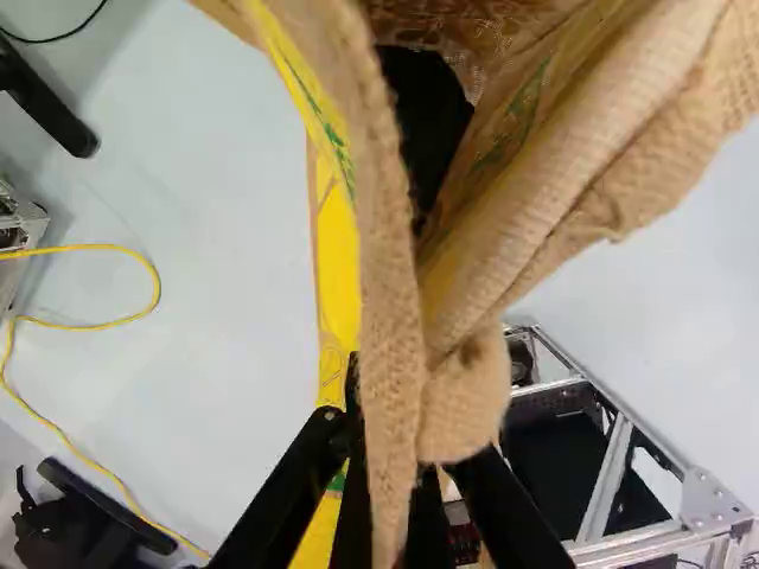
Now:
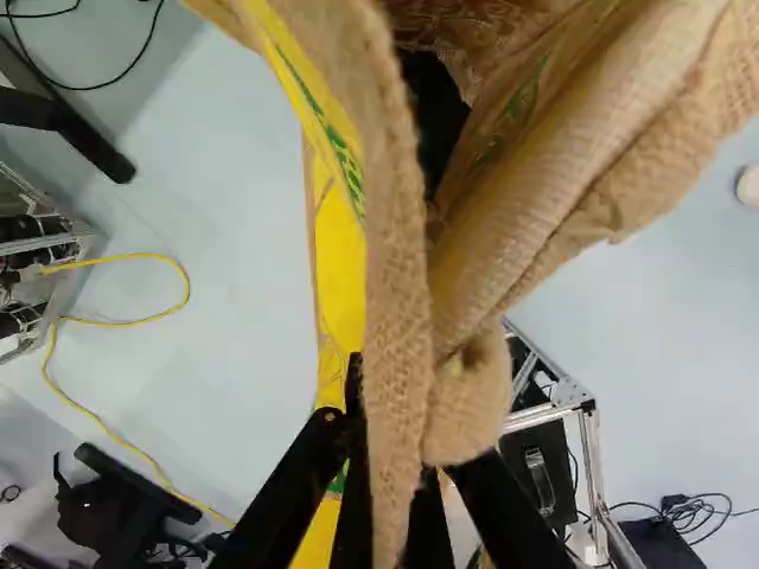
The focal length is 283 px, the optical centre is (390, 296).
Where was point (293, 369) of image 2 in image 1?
[283, 391]
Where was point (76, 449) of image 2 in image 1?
[39, 465]
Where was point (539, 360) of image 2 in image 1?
[636, 430]
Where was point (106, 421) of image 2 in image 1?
[70, 436]
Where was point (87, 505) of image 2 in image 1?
[46, 530]
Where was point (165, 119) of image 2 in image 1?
[133, 76]
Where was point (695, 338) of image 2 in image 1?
out of view
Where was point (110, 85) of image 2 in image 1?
[67, 39]
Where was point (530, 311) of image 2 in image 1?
[581, 335]
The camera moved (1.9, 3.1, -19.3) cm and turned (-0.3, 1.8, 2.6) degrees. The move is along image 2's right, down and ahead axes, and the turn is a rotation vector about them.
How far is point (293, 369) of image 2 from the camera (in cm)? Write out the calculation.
In image 1: (283, 391)
Lens distortion: small
Corrected for the turn = (283, 391) rotated by (0.3, -1.8, -2.6) degrees = (277, 396)
Parallax in y = 396 − 369 = 27 px
Pixels from centre = 396 − 296 = 100 px
Depth = (focal length × move down − pixels from centre × move ahead) / parallax = (283 × 3.1 − 100 × (-19.3)) / 27 = (877.3 − (-1930)) / 27 = 2807.3 / 27 = 104.0 cm
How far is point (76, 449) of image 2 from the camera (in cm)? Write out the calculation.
In image 1: (39, 465)
Lens distortion: too large to triangulate
Estimated depth ≈ 111.6 cm
